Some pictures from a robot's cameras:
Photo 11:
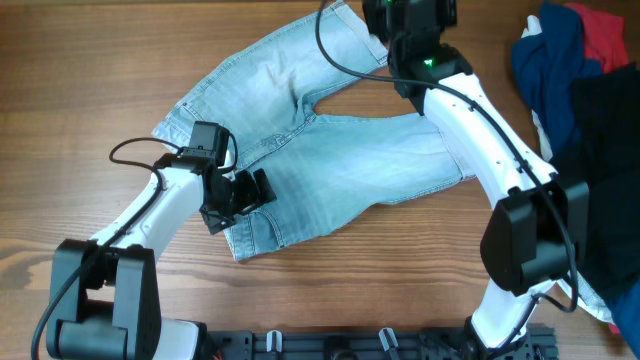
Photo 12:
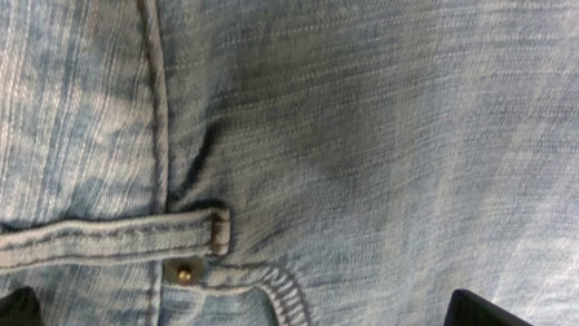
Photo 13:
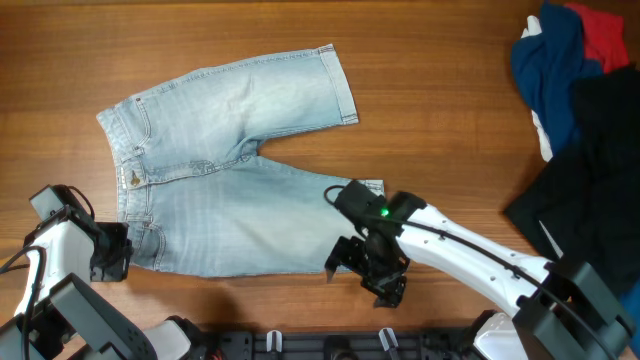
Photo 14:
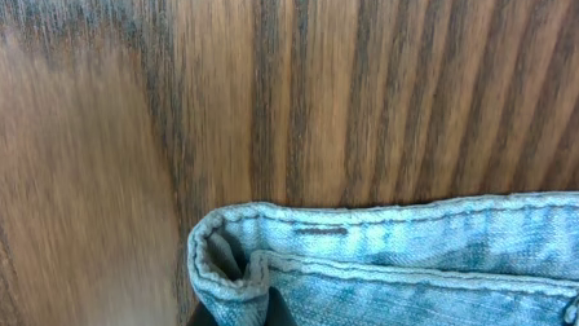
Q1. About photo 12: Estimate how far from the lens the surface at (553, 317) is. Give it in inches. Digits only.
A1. 8.7

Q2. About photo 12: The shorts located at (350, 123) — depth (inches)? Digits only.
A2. 4.3

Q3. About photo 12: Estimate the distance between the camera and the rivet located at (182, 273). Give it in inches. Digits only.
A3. 4.4

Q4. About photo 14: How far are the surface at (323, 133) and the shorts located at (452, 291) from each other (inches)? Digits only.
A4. 1.9

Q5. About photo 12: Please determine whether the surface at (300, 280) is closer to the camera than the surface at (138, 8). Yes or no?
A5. no

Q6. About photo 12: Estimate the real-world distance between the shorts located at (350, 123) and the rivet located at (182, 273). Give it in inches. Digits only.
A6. 2.3

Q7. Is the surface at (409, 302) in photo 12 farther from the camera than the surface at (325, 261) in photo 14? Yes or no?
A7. yes

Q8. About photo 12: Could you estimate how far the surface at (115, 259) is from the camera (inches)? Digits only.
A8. 3.9

